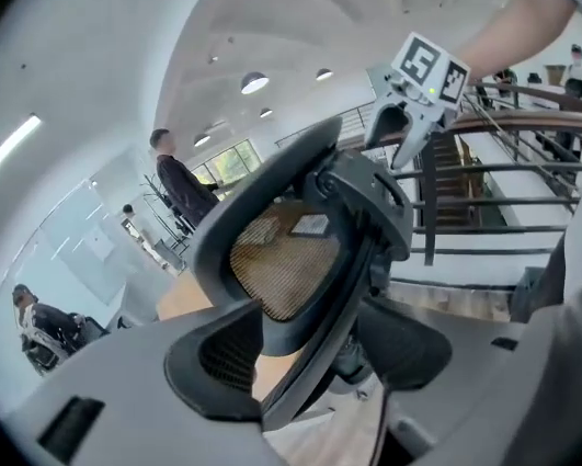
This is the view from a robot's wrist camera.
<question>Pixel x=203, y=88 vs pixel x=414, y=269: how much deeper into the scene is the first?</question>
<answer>2.27 meters.</answer>
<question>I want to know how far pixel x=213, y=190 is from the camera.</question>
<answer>1.82 meters.</answer>
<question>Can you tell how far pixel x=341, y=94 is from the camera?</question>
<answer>4.70 meters.</answer>
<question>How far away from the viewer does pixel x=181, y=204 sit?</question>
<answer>1.25 meters.</answer>
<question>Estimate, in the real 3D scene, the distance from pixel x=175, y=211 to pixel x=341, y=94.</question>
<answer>6.39 meters.</answer>
